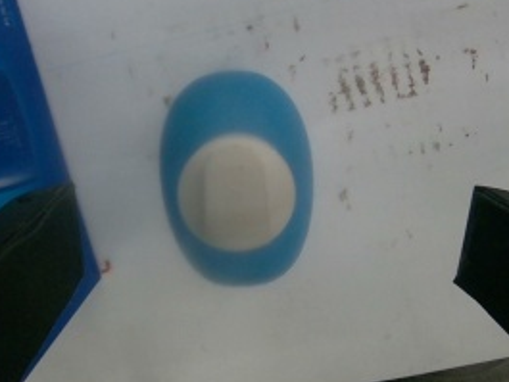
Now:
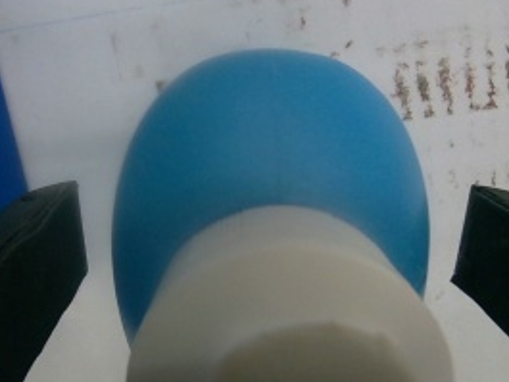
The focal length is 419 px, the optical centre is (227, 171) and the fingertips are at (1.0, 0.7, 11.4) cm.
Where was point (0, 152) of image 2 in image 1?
[54, 158]
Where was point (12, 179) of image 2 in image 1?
[62, 178]
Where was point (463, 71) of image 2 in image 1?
[389, 71]
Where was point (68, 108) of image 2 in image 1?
[99, 123]
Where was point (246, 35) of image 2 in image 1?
[227, 58]
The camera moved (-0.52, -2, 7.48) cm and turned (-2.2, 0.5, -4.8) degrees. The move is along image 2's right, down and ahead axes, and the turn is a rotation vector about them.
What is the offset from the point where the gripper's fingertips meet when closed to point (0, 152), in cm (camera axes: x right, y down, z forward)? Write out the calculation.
Match in image 1: (54, 158)
Lens distortion: small
Corrected for the turn = (54, 158) rotated by (2.2, -0.5, 4.8) degrees = (52, 127)
Parallax in x = 52 - 0 = 52 px
Pixels from centre = 52 - 227 = -175 px
Depth = (focal length * move right - pixels from centre * move ahead) / parallax = (419 * (-0.52) - (-175) * 7.48) / 52 = (-217.88 - (-1309)) / 52 = 1091.12 / 52 = 21.0 cm
Right of the camera = (x - centre x) * depth / focal length = (0 - 227) * 21.0 / 419 = -11.4 cm
Down from the camera = (y - centre y) * depth / focal length = (152 - 171) * 21.0 / 419 = -1.0 cm
From the fingertips = (right, down, depth) - fingertips = (-11.4, -1.0, 21.0) - (1.0, 0.7, 11.4) = (-12.4, -1.7, 9.6) cm
If I closed now, would that point be between the fingertips? no
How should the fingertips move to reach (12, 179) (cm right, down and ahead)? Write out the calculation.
Match in image 1: (62, 178)
Lens distortion: small
Corrected for the turn = (62, 178) rotated by (2.2, -0.5, 4.8) degrees = (58, 148)
Parallax in x = 58 - 12 = 46 px
Pixels from centre = 58 - 227 = -169 px
Depth = (focal length * move right - pixels from centre * move ahead) / parallax = (419 * (-0.52) - (-169) * 7.48) / 46 = (-217.88 - (-1264.12)) / 46 = 1046.24 / 46 = 22.7 cm
Right of the camera = (x - centre x) * depth / focal length = (12 - 227) * 22.7 / 419 = -11.6 cm
Down from the camera = (y - centre y) * depth / focal length = (179 - 171) * 22.7 / 419 = 0.4 cm
From the fingertips = (right, down, depth) - fingertips = (-11.6, 0.4, 22.7) - (1.0, 0.7, 11.4) = (-12.6, -0.3, 11.3) cm
If I closed now, would that point be between the fingertips? no
